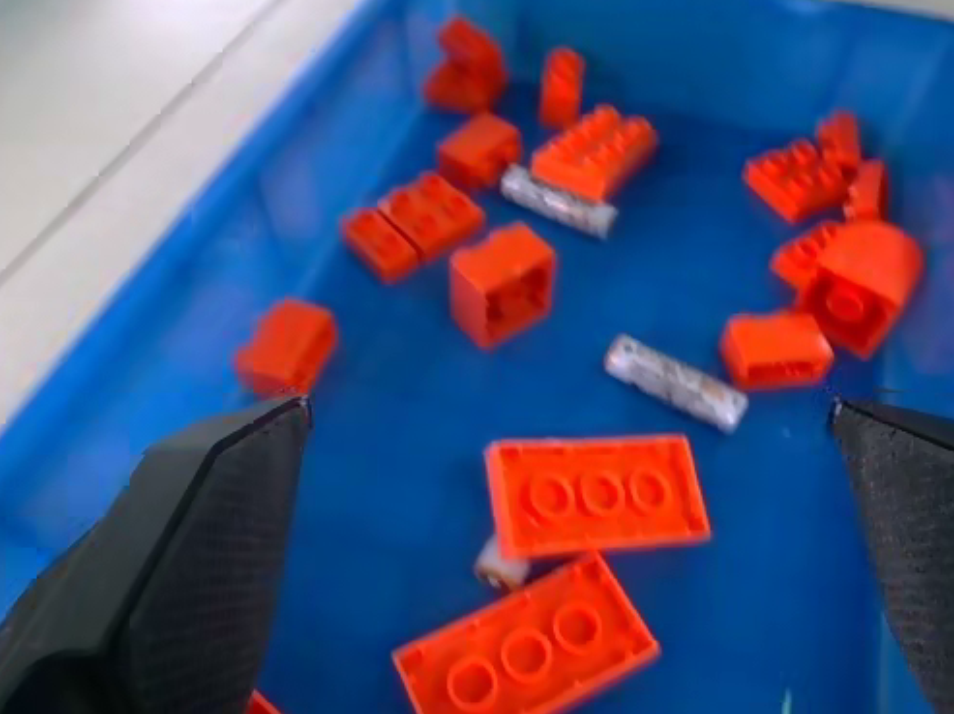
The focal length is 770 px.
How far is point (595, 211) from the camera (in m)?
0.278
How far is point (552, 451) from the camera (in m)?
0.203
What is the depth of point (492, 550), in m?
0.198
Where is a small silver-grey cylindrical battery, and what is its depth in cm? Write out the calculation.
Position in the image: (687, 389)
Edges: (610, 350), (742, 416)
Apparent size = sqrt((742 - 610)^2 + (416 - 350)^2) = 148 px
True size ≈ 4.5 cm
Distance = focal length * true size / apparent size = 770 * 4.5 / 148 = 23.4 cm
